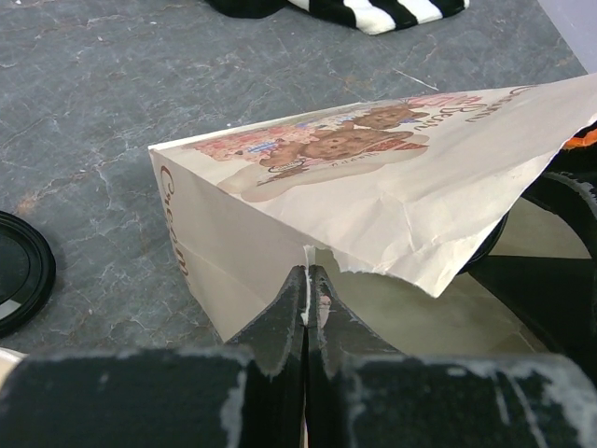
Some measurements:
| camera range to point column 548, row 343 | 18.6 cm |
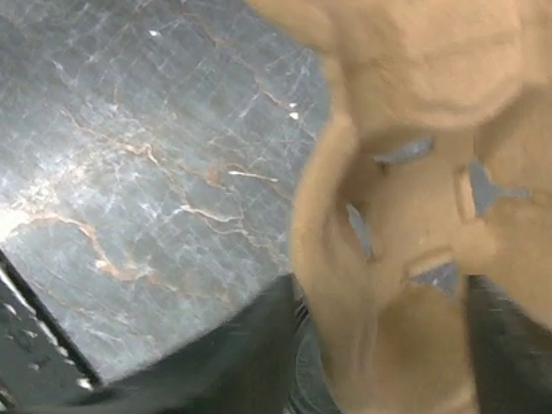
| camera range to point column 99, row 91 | 42.1 cm |
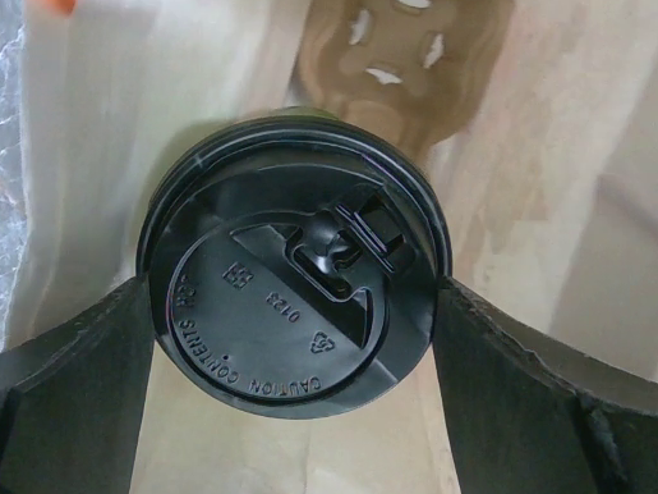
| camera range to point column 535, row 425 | 8.4 cm |
